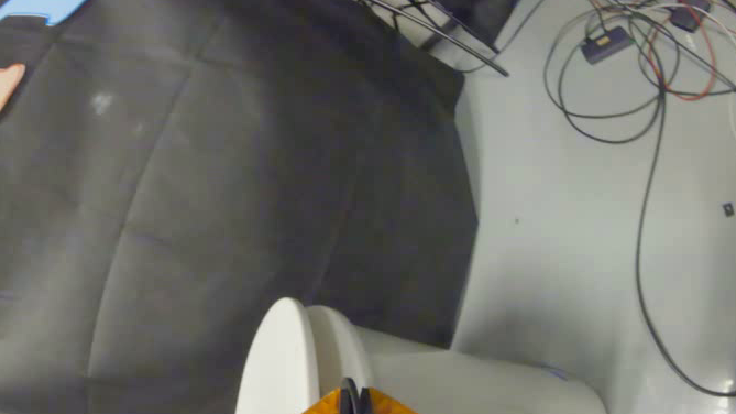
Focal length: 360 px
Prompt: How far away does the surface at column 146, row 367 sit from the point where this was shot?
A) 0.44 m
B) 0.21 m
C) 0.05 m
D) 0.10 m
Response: A

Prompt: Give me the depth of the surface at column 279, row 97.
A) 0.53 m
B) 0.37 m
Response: A

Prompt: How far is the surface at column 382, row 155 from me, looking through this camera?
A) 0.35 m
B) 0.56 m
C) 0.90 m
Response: B

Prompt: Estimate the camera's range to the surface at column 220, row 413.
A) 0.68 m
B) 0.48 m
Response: B

